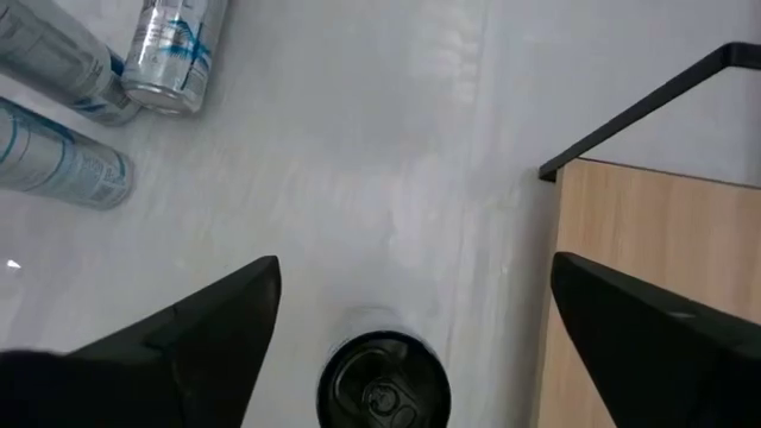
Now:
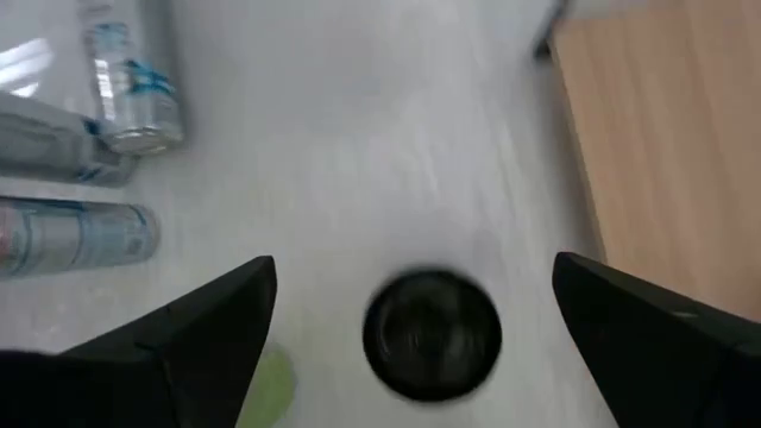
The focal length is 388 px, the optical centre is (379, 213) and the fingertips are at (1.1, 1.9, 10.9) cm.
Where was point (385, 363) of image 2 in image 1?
[330, 403]
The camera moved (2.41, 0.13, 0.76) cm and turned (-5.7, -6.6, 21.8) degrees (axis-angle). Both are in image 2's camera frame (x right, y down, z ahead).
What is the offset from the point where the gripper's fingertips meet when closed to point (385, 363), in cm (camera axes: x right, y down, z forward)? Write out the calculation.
Same point in image 1: (330, 403)
Lens distortion: small
Corrected for the turn = (330, 403) rotated by (5.7, 6.6, -21.8) degrees = (439, 355)
Disparity in x = 439 - 385 = 54 px
Pixels from centre = 439 - 379 = 60 px
Depth = (focal length * move right - pixels from centre * move ahead) / disparity = (388 * 2.41 - 60 * 0.76) / 54 = (935.08 - 45.6) / 54 = 889.48 / 54 = 16.5 cm
Right of the camera = (x - centre x) * depth / focal length = (385 - 379) * 16.5 / 388 = 0.3 cm
Down from the camera = (y - centre y) * depth / focal length = (363 - 213) * 16.5 / 388 = 6.4 cm
Offset = (right, down, depth) - fingertips = (0.3, 6.4, 16.5) - (1.1, 1.9, 10.9) = (-0.8, 4.5, 5.6) cm
Would closing now pinch that exact spot? no
